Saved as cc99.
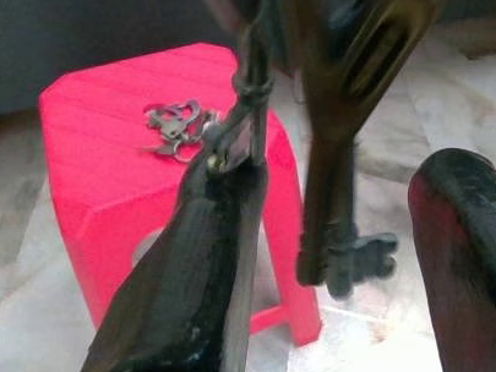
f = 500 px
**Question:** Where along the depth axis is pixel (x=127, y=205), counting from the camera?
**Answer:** 54.5 cm.

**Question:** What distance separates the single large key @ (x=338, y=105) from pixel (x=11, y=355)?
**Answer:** 97.7 cm.

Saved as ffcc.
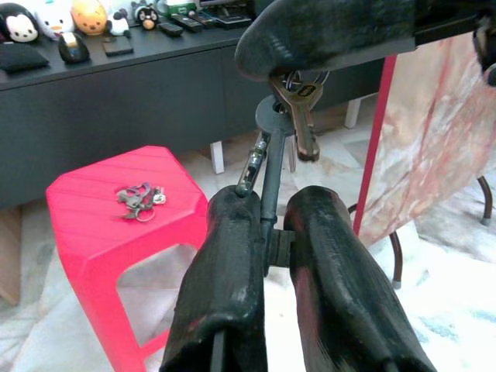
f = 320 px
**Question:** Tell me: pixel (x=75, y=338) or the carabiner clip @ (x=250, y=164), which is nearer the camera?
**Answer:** The carabiner clip @ (x=250, y=164).

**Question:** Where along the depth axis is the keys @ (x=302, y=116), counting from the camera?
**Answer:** 10.4 cm.

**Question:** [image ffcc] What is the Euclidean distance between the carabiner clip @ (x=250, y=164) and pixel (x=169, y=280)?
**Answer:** 96.2 cm.

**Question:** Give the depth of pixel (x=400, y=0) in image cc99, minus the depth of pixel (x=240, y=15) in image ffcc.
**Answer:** -103.8 cm.

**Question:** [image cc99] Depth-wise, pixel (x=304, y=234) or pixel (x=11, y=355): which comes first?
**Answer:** Pixel (x=304, y=234).

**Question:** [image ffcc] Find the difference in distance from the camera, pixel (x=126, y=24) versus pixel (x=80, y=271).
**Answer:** 50.0 cm.

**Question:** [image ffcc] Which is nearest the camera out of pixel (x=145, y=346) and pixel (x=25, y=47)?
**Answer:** Pixel (x=145, y=346).

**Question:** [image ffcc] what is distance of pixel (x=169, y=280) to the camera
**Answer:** 98.1 cm.

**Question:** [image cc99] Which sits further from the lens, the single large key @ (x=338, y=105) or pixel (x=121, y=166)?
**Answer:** Pixel (x=121, y=166).

